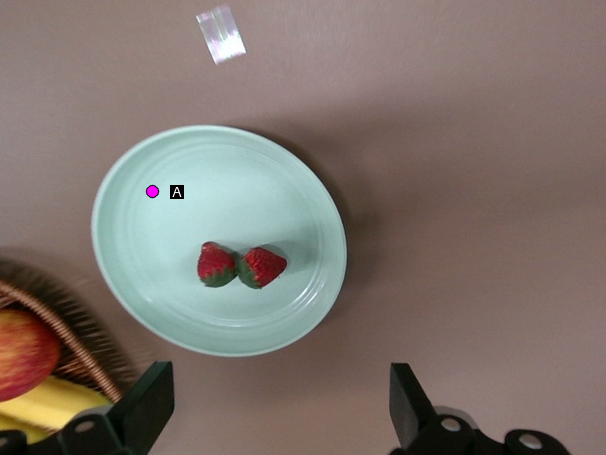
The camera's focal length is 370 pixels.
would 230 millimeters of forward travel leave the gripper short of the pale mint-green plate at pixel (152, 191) nope
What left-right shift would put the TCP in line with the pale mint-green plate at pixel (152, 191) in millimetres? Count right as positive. -111
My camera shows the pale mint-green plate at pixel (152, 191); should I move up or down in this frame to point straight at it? up
